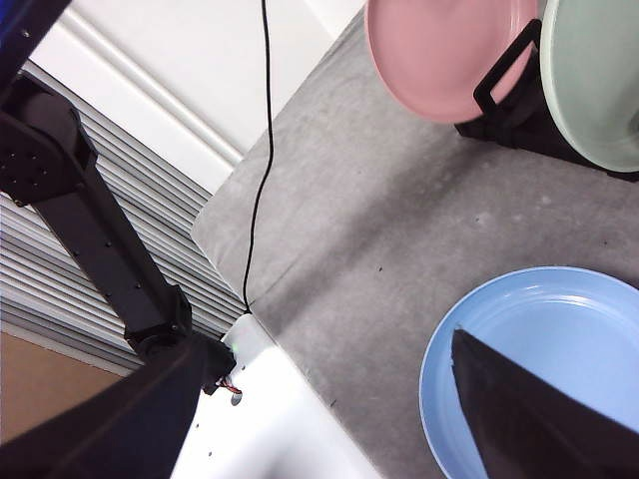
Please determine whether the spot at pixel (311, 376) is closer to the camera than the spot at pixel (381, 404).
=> No.
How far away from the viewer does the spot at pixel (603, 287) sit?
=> 35.2 cm.
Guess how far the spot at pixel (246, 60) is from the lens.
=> 150.9 cm.
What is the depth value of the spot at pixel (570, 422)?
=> 7.6 cm.
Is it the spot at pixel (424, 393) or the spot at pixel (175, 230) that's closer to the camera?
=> The spot at pixel (424, 393).
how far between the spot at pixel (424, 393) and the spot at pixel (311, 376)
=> 16.1 cm.
